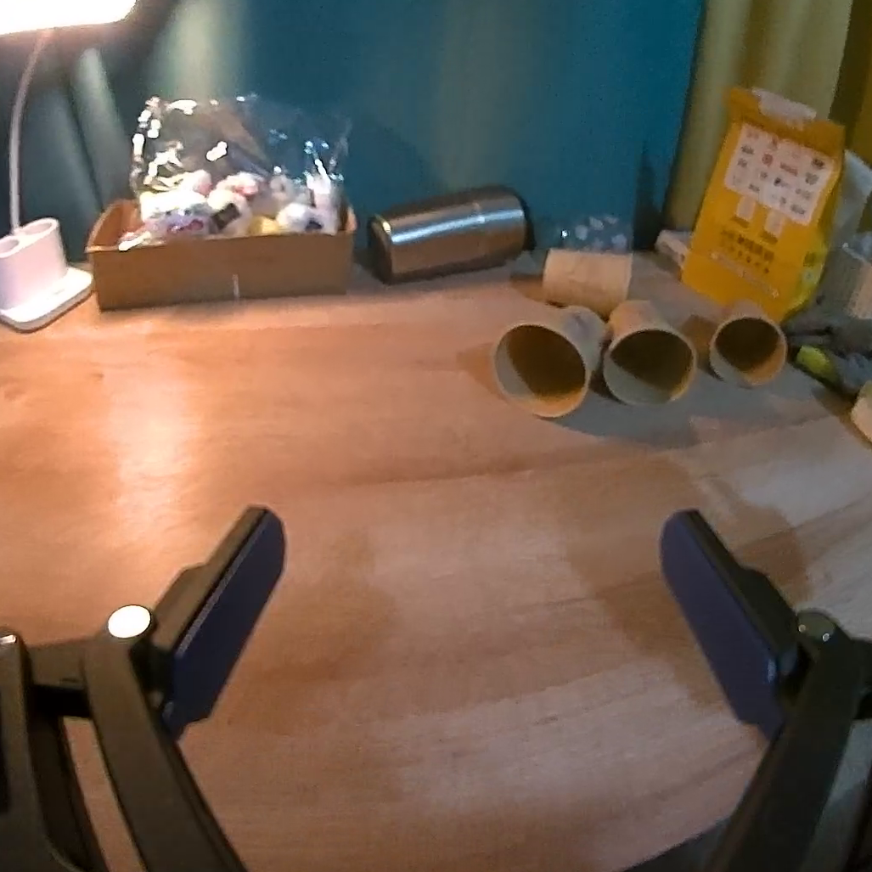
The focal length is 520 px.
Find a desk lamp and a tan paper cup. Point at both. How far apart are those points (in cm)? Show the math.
Desk lamp: at (35, 282), depth ≈ 37.6 cm
Tan paper cup: at (544, 359), depth ≈ 41.2 cm
Difference across the image ≈ 49.3 cm
Depth difference = 41.2 - 37.6 = 3.6 cm
Total distance = √(difference across the image² + depth difference²) = √(49.3² + 3.6²) = 49.4 cm
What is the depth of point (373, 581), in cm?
25.4
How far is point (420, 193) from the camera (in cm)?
56.9
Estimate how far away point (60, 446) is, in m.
0.277
